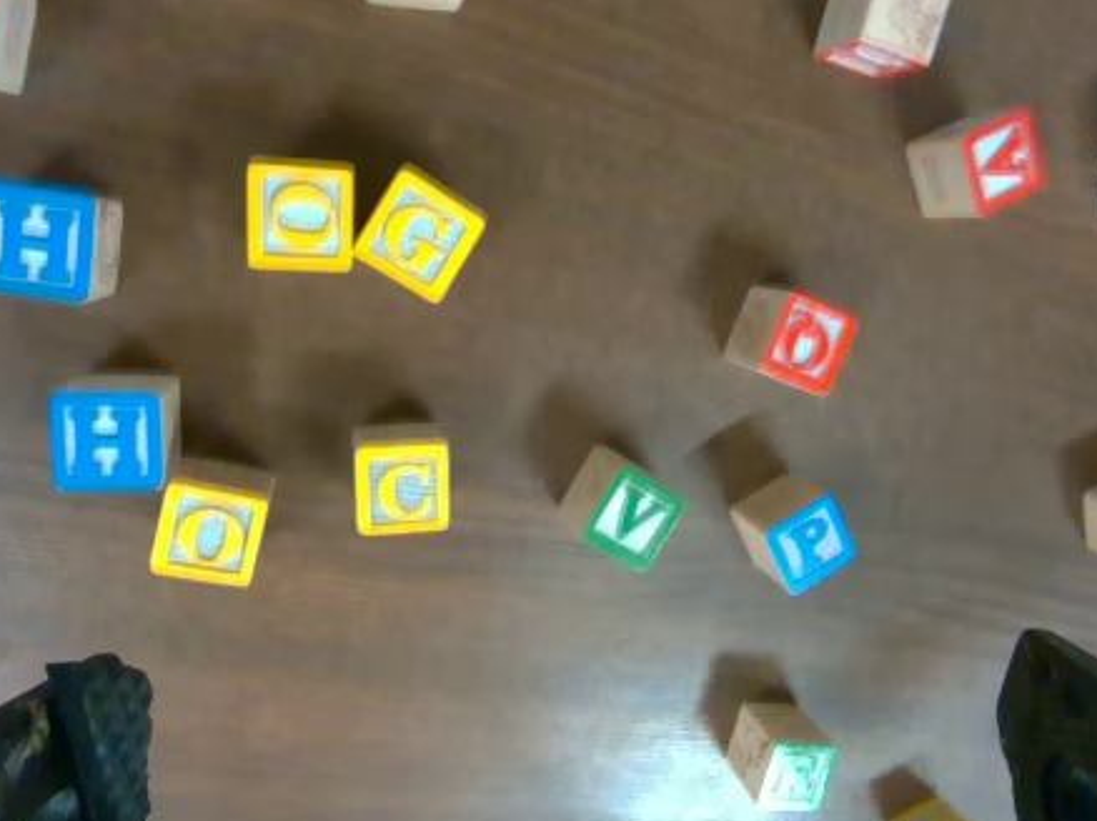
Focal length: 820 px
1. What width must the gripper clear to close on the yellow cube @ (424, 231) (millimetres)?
Just about 30 millimetres.
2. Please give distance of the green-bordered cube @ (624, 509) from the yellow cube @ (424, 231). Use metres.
Close to 0.117 metres.
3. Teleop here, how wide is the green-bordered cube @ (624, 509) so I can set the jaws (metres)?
About 0.040 metres across.
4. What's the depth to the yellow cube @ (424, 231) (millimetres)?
The camera is 250 millimetres from the yellow cube @ (424, 231).
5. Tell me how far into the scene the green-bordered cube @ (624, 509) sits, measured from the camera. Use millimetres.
287 millimetres.
